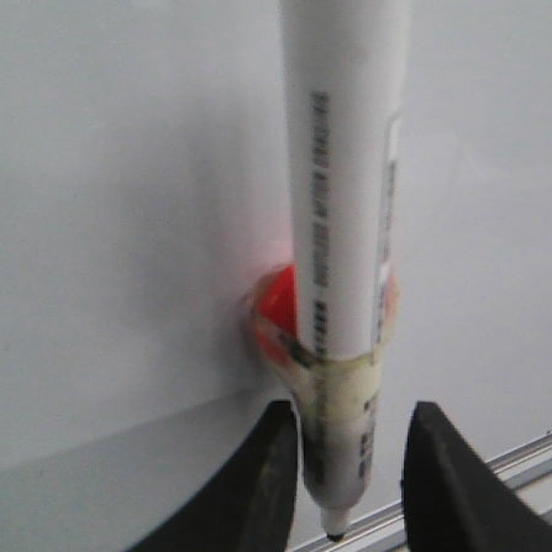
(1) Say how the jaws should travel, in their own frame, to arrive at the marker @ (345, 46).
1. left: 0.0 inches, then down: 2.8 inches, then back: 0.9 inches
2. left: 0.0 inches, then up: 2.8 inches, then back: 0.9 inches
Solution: 2. left: 0.0 inches, then up: 2.8 inches, then back: 0.9 inches
